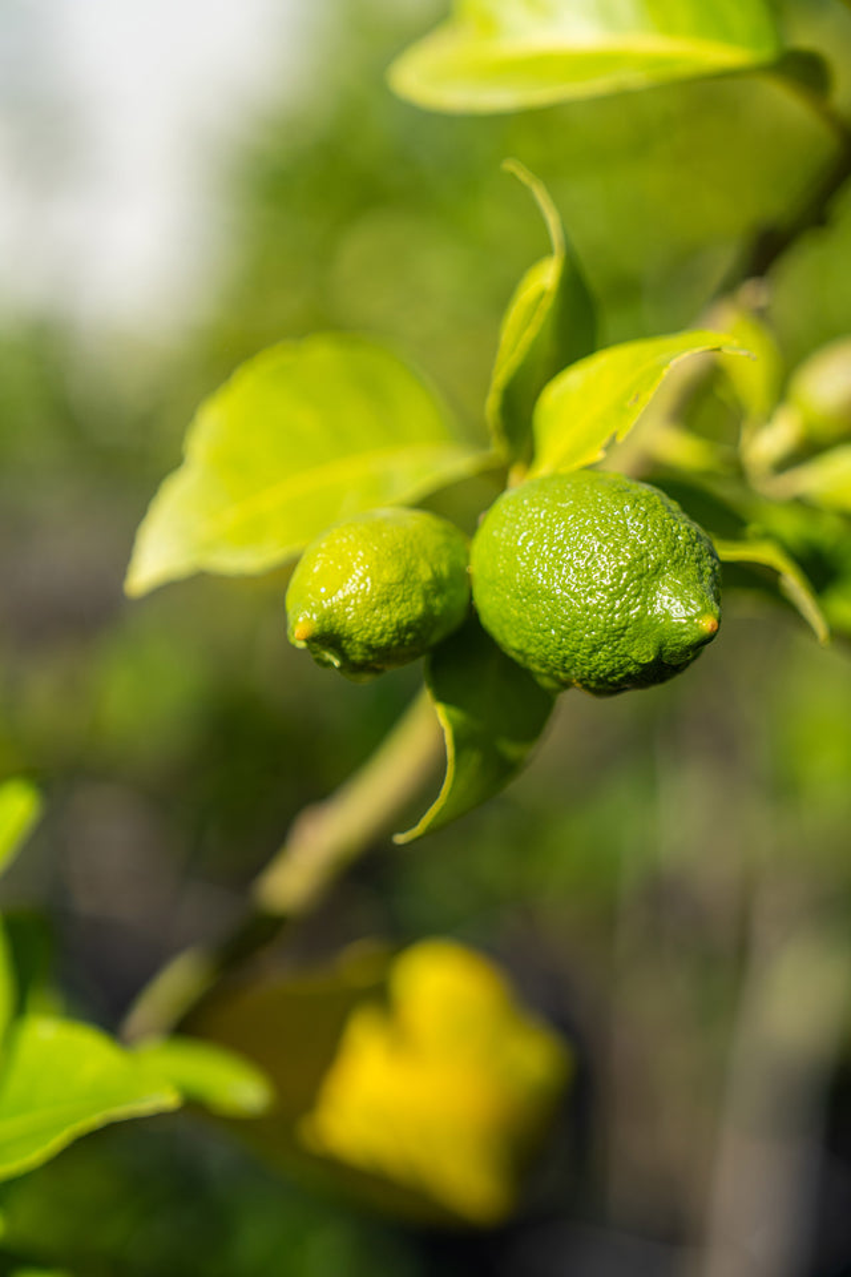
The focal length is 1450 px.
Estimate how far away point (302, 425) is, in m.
0.268
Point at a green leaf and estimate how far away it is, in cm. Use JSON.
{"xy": [295, 459], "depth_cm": 26.3}
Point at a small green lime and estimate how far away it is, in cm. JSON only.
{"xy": [596, 581], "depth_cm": 21.1}
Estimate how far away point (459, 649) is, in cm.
23.0
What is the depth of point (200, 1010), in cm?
31.5
